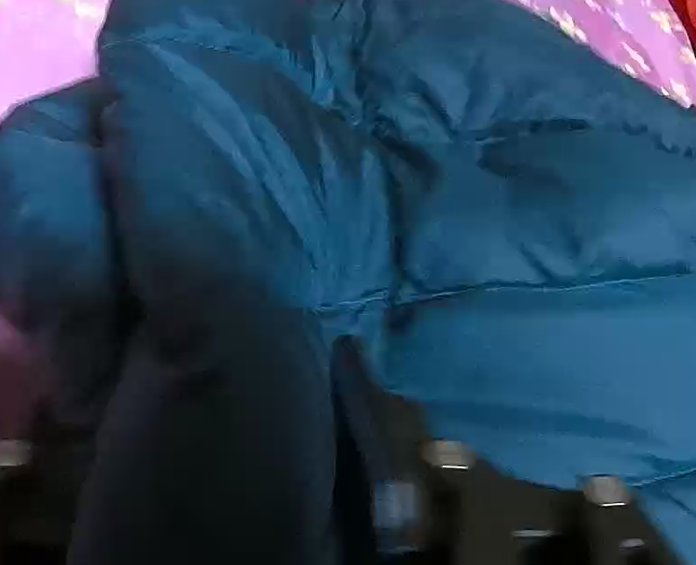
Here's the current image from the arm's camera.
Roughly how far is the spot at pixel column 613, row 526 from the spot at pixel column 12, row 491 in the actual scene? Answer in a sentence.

The real-world distance between the spot at pixel column 613, row 526 and the spot at pixel column 12, row 491 is approximately 8.9 centimetres.

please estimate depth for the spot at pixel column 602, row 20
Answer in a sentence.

Seen from the camera, the spot at pixel column 602, row 20 lies at a depth of 51.9 centimetres.

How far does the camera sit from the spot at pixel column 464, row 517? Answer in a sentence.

The depth of the spot at pixel column 464, row 517 is 7.0 centimetres.

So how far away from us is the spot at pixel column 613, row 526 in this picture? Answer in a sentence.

The depth at the spot at pixel column 613, row 526 is 7.1 centimetres.

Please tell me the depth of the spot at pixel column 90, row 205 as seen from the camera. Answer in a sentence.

The depth of the spot at pixel column 90, row 205 is 11.7 centimetres.

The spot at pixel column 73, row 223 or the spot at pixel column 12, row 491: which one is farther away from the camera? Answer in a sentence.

As for the spot at pixel column 73, row 223 and the spot at pixel column 12, row 491, the farther away is the spot at pixel column 73, row 223.

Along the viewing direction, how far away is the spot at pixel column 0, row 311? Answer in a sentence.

Seen from the camera, the spot at pixel column 0, row 311 lies at a depth of 12.2 centimetres.

